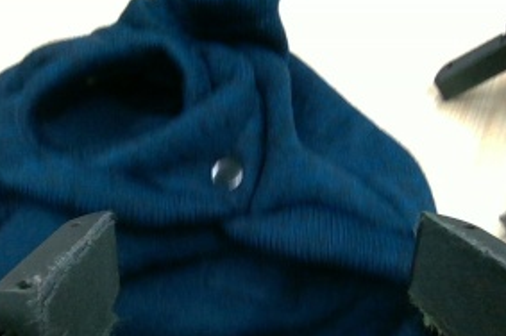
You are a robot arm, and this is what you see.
**Edge to edge, how wide is the small round snap at 227,174 (mm)? Format: JSON**
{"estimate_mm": 11}

**Along the viewing direction, how far away is the small round snap at 227,174 (mm)? Format: JSON**
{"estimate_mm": 143}

**Give the depth of the garment at 210,217 relative to the camera. (in mm) Format: JSON**
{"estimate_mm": 137}

